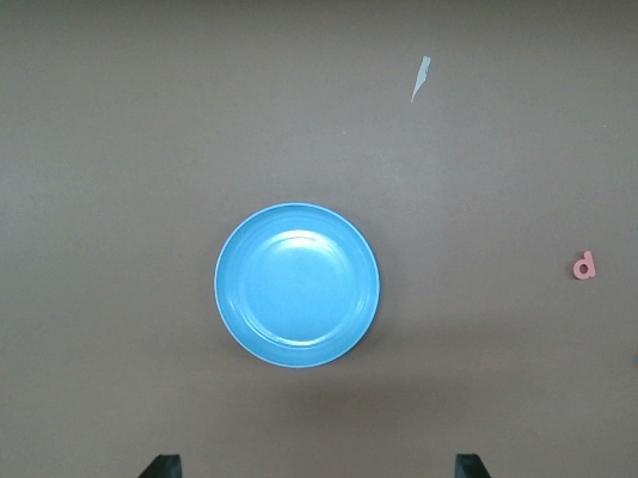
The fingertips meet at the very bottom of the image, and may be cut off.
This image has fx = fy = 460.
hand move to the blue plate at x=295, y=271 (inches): left by 2.2 / up by 1.9 / forward by 16.2
